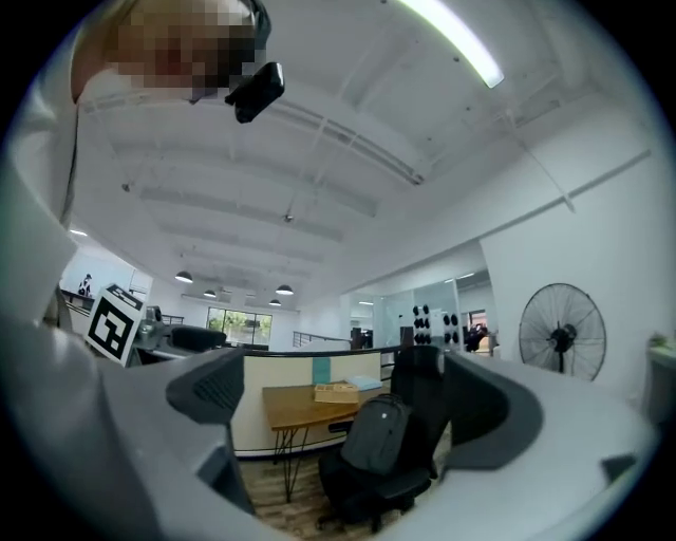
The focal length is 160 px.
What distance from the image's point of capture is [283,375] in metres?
1.207

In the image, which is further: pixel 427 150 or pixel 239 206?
pixel 239 206

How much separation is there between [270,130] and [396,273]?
2875mm

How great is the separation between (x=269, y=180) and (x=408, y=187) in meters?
2.339

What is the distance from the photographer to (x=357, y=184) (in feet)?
8.713

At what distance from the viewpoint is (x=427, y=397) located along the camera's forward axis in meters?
0.657

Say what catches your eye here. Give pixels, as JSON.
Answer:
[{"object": "backpack", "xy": [381, 433]}]

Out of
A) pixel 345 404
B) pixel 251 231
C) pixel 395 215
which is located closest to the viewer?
pixel 345 404

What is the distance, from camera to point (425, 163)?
1874 millimetres

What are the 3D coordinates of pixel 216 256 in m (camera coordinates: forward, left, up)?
(4.969, 4.490, 0.626)

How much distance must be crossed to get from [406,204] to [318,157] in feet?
5.253

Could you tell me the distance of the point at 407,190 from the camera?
242.8cm

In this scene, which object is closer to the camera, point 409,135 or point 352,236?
point 409,135

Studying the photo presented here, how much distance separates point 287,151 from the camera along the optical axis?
202.1cm

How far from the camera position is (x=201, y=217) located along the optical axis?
3.306 metres

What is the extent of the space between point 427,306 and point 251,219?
483.5cm

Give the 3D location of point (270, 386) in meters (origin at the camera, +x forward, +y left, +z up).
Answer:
(1.130, 0.578, -0.962)

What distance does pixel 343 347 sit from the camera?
3.273 m
